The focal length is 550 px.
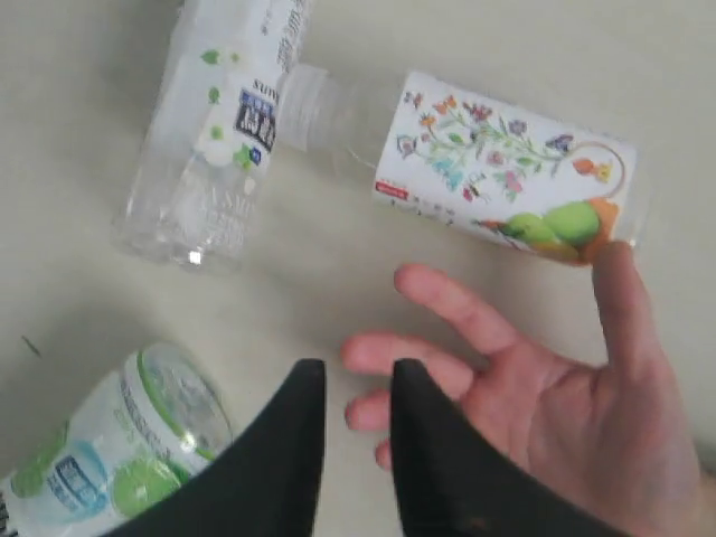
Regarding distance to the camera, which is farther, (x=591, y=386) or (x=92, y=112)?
(x=92, y=112)

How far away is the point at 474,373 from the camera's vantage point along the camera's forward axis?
0.252 meters

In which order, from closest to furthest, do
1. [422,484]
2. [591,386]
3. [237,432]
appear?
1. [422,484]
2. [591,386]
3. [237,432]

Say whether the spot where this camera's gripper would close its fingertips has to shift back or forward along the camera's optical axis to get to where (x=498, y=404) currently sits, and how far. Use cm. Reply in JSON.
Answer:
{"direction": "forward", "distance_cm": 12.8}

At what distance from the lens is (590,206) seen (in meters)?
0.248

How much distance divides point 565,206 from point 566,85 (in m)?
0.106

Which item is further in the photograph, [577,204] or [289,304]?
[289,304]

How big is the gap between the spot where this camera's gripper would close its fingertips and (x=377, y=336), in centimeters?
10.8

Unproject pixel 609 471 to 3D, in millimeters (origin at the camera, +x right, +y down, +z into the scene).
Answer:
(103, 92, 227)

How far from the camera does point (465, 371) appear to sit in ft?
0.813

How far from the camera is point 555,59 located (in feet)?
1.049

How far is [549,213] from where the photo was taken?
25.1 cm

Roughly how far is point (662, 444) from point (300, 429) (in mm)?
189

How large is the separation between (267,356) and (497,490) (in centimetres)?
25.1

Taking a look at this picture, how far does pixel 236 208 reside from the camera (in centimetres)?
26.5

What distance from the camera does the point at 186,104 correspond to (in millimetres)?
255

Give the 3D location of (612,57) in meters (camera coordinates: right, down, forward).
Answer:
(0.148, -0.109, 0.320)

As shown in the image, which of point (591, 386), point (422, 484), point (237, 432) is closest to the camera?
point (422, 484)

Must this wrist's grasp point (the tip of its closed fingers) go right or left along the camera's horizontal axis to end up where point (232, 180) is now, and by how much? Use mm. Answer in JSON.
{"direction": "left", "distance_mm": 60}

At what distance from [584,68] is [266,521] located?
322mm

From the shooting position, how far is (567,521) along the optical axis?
0.211 ft

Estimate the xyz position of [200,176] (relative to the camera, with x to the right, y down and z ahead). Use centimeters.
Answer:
(-7.1, -3.3, 25.3)

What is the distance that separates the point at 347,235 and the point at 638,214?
0.146 meters

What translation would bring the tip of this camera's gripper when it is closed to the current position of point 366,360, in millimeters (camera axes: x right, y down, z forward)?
(3, 12, 102)

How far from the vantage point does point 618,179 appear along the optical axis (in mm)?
249

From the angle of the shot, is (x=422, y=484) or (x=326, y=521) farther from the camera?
(x=326, y=521)

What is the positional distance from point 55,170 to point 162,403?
0.523ft
